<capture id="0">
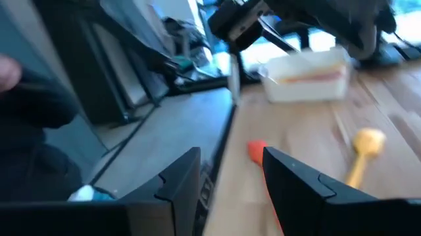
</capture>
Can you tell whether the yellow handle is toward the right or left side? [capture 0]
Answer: right
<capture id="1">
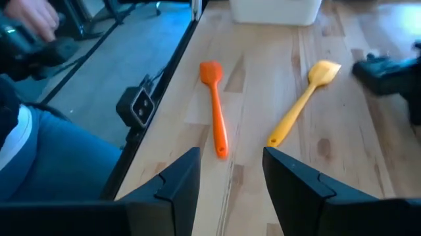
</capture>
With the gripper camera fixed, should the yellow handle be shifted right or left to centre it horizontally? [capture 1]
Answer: left
